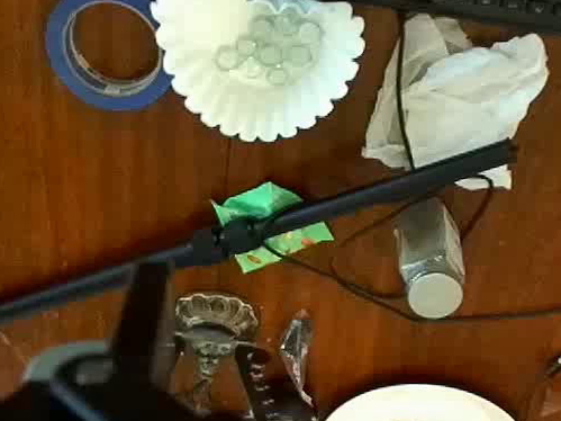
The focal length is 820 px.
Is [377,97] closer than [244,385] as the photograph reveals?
Yes

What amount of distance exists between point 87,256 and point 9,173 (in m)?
0.11

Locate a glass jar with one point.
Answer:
(433, 260)

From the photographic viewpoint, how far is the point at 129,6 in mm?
626

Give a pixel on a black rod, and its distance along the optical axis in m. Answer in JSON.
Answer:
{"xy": [353, 198], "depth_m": 0.684}

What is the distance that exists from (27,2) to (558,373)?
1.962 feet

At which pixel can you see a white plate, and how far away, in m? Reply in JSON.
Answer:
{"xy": [419, 415], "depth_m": 0.840}

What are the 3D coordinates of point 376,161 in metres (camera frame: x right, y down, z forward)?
(0.080, -0.042, 0.704)

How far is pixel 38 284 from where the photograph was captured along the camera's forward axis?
80.6 centimetres

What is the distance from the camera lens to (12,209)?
75.8 cm

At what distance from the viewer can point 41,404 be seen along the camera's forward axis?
4.45 inches

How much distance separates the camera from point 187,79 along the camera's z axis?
0.63m

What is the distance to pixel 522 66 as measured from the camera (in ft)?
2.09

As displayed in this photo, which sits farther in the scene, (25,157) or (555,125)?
(25,157)

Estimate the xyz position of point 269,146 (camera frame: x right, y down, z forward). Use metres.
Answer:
(-0.010, -0.054, 0.701)

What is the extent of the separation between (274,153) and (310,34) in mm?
124

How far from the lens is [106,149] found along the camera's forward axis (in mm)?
714

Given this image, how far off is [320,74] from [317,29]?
3.4 centimetres

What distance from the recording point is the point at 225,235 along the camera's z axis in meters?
0.71

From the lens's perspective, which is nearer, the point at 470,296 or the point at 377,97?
the point at 377,97
